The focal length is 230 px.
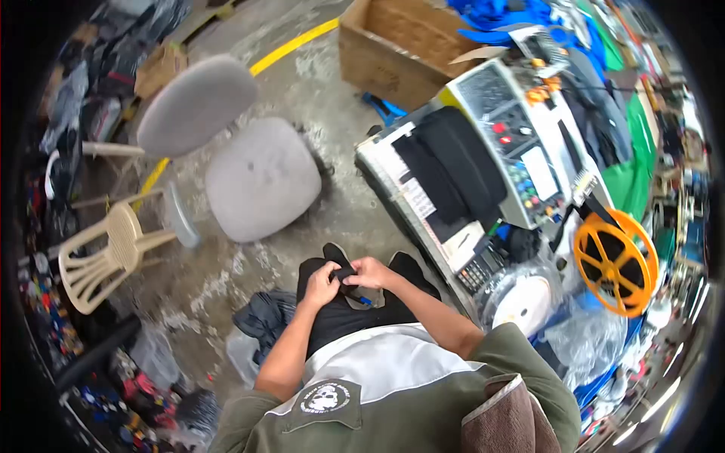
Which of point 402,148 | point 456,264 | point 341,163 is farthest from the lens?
point 341,163

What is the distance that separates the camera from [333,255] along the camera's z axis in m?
1.284

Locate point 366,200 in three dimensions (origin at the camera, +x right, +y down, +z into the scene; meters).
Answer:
(-0.007, -0.172, 1.264)

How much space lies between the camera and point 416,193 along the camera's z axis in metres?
0.572

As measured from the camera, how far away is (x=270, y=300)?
0.986 m

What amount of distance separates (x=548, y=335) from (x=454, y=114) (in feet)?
2.437

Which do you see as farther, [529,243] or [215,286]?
[215,286]

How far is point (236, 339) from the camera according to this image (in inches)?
35.34

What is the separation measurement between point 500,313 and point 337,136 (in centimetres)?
113.1

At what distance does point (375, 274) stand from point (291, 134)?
573mm

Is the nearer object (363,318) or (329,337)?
(329,337)

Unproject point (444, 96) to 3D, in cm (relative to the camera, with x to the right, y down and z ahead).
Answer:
(17.6, -30.8, 44.3)

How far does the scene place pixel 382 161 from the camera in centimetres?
54.5

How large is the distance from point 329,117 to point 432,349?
3.992 feet

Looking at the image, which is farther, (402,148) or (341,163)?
(341,163)

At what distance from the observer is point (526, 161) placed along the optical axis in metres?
1.097

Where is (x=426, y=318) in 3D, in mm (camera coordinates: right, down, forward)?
(138, 200, 504)

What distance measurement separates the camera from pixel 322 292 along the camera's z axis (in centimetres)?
58.9

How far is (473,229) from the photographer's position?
1.962ft

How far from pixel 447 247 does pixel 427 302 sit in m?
0.172

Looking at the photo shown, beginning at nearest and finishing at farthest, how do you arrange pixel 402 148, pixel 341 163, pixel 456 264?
1. pixel 402 148
2. pixel 456 264
3. pixel 341 163

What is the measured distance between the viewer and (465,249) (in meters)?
0.603

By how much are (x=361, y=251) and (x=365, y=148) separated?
0.851 m
